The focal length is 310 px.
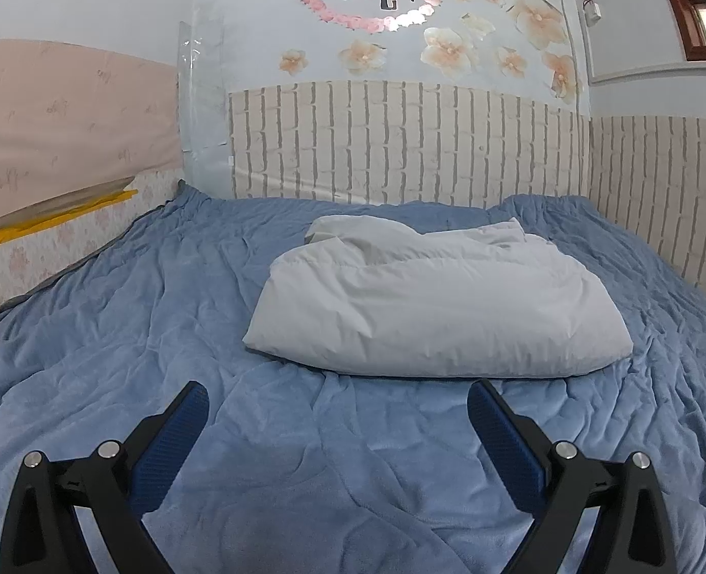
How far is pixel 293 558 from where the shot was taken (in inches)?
5.97

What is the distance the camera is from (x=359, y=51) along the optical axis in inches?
47.22

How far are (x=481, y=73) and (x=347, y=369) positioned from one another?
153.1 cm

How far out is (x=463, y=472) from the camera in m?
0.239

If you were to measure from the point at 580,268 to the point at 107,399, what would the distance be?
68.3 centimetres

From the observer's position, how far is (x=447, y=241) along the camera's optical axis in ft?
1.347

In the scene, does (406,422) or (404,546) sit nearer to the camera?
(404,546)

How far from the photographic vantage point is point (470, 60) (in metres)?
1.158

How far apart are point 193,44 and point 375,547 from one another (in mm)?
1978

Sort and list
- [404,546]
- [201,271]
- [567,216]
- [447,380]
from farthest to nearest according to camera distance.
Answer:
[567,216] > [201,271] > [447,380] > [404,546]

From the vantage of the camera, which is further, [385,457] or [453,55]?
[453,55]

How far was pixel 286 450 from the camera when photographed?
25.4 centimetres

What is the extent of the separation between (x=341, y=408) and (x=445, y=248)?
0.766ft

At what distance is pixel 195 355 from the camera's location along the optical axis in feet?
1.230

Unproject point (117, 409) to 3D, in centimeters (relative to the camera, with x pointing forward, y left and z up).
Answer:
(26.1, 26.2, -13.6)

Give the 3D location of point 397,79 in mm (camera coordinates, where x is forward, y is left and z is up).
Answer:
(1247, -222, 971)

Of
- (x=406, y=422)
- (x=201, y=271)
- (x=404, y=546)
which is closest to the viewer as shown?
(x=404, y=546)

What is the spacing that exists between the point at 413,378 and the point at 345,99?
1372mm

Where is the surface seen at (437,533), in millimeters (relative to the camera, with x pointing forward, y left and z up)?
(177, -68, -182)

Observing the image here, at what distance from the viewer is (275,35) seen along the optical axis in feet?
3.875

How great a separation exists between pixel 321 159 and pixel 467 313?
1308 mm

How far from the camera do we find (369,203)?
4.931 feet

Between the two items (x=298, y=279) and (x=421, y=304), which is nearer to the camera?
(x=421, y=304)
